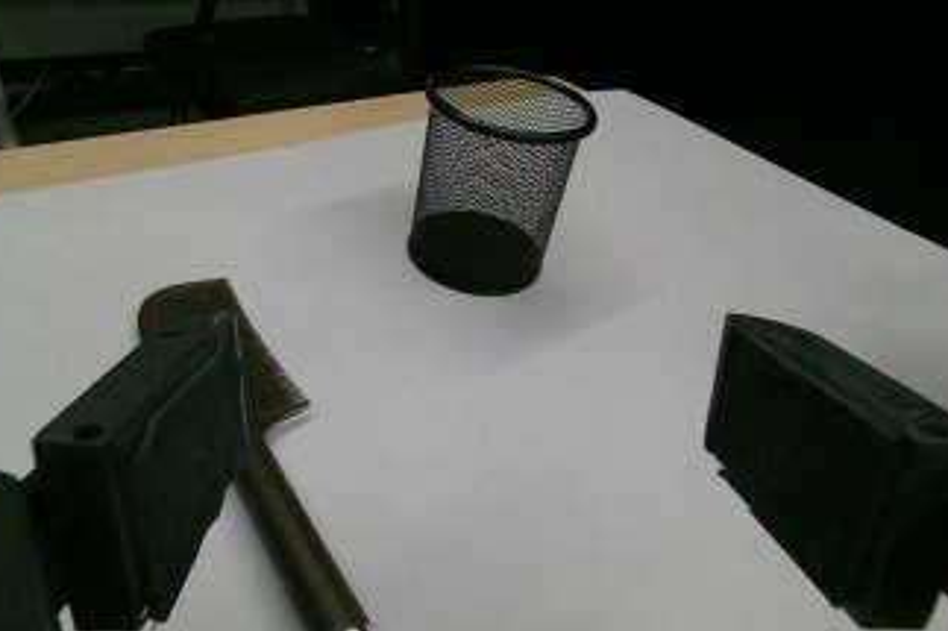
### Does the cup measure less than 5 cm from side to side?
No

